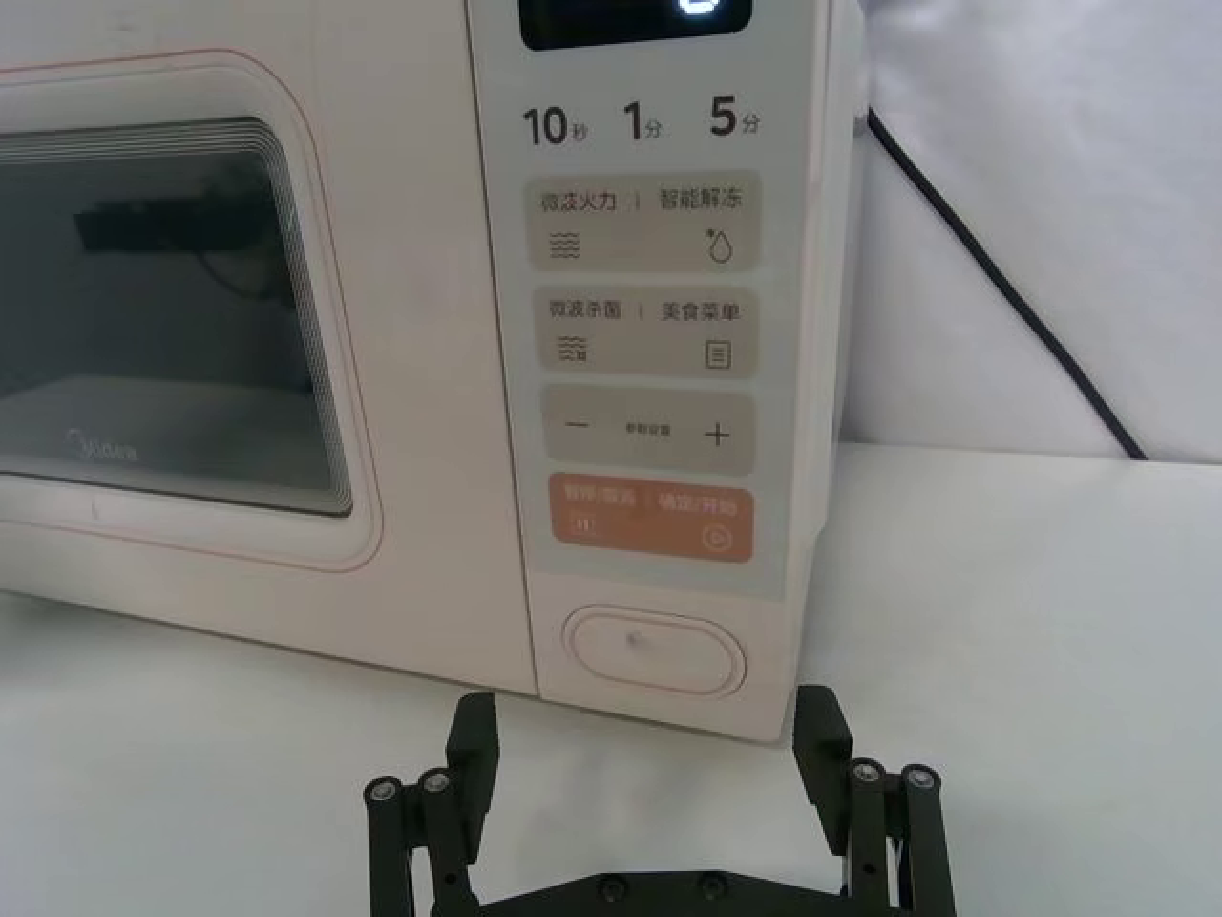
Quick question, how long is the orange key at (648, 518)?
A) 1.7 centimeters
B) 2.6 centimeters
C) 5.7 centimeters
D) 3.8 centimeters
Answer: C
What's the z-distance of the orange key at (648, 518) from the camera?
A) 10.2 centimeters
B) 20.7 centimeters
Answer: B
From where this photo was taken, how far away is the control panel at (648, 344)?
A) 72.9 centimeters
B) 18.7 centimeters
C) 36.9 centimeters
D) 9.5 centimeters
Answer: B
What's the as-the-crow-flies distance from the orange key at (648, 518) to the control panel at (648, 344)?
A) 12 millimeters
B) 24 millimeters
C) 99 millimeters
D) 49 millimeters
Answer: D
